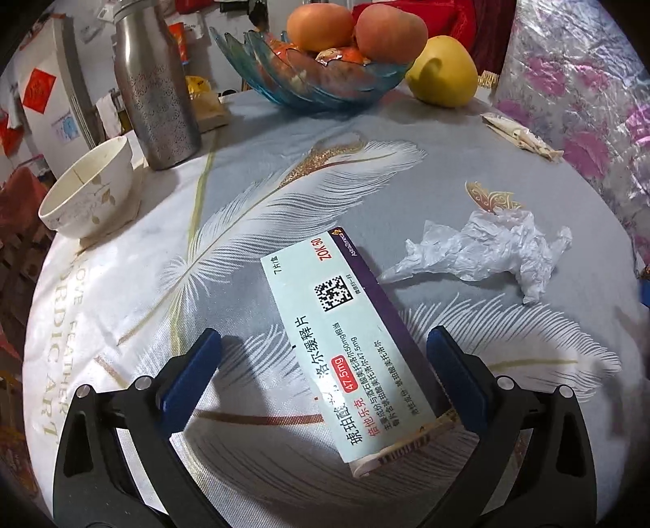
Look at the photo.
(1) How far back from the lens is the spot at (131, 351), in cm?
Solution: 10.8 cm
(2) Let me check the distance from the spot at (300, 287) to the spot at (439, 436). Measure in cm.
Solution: 9.8 cm
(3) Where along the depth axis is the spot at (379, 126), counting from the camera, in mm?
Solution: 254 mm
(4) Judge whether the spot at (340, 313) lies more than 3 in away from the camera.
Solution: yes
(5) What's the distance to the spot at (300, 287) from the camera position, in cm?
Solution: 11.4 cm
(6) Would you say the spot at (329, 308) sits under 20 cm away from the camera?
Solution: yes
